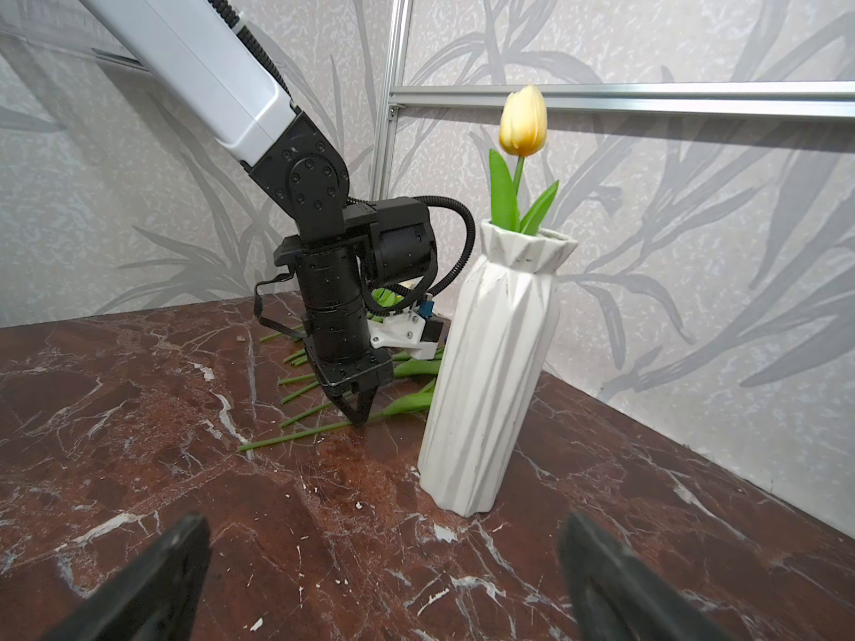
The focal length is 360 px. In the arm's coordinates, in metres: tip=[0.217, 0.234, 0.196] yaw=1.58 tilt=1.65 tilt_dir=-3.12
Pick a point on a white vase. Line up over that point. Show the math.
White vase: at (506, 314)
Where the gripper would land: below the image
Error right in the image ≈ 0.097 m
Error up in the image ≈ 0.181 m
Image right, in the arm's axes = (cos(yaw), sin(yaw)) = (cos(1.58), sin(1.58)) = (-0.009, 1.000)
Image up, in the arm's axes = (-sin(yaw), cos(yaw)) = (-1.000, -0.009)
Move = error right * image right + error up * image up = 0.097 * (-0.009, 1.000) + 0.181 * (-1.000, -0.009) = (-0.182, 0.095) m
Target = tip + move = (0.217, 0.234) + (-0.182, 0.095) = (0.035, 0.329) m
Length of the move = sqrt((-0.182)^2 + 0.095^2) = 0.205 m
Lined up already (within 0.02 m)? 0.205 >= 0.02, so no
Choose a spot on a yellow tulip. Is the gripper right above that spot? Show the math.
Yellow tulip: at (523, 116)
Where the gripper would land: below the image
Error right in the image ≈ 0.092 m
Error up in the image ≈ 0.229 m
Image right, in the arm's axes = (cos(yaw), sin(yaw)) = (cos(1.58), sin(1.58)) = (-0.009, 1.000)
Image up, in the arm's axes = (-sin(yaw), cos(yaw)) = (-1.000, -0.009)
Move = error right * image right + error up * image up = 0.092 * (-0.009, 1.000) + 0.229 * (-1.000, -0.009) = (-0.230, 0.090) m
Target = tip + move = (0.217, 0.234) + (-0.230, 0.090) = (-0.013, 0.324) m
Length of the move = sqrt((-0.230)^2 + 0.090^2) = 0.247 m
Lined up (within 0.02 m)? 0.247 >= 0.02, so no
